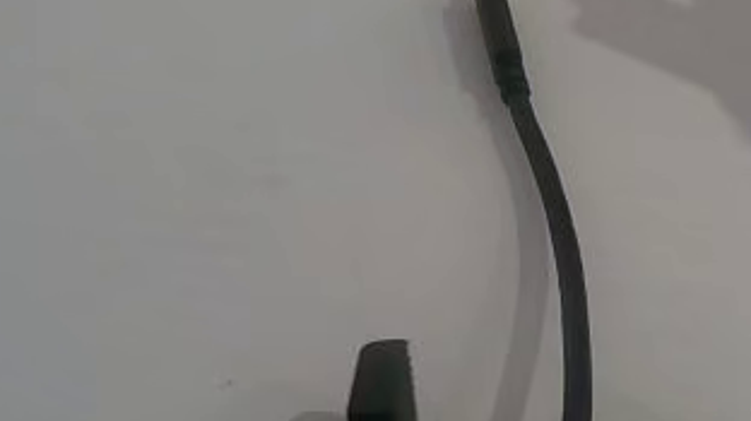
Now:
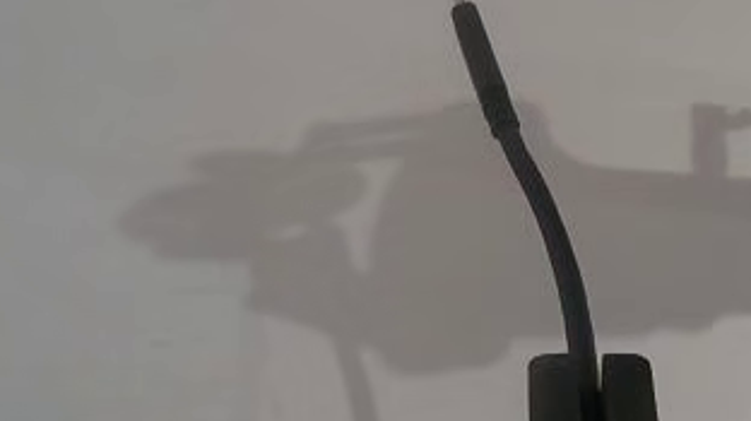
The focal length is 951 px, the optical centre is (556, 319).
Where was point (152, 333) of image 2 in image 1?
[212, 205]
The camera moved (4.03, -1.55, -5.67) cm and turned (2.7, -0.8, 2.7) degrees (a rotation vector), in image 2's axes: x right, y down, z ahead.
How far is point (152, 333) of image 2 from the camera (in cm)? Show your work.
Match in image 1: (212, 205)
Lens distortion: small
Without the rotation = (212, 205) rotated by (-2.7, 0.8, -2.7) degrees = (224, 267)
Shift in x = 224 - 152 = 72 px
Pixels from centre = 224 - 556 = -332 px
Depth = (focal length * move right - pixels from centre * move ahead) / shift = (951 * 4.03 - (-332) * (-5.67)) / 72 = (3832.53 - 1882.44) / 72 = 1950.09 / 72 = 27.1 cm
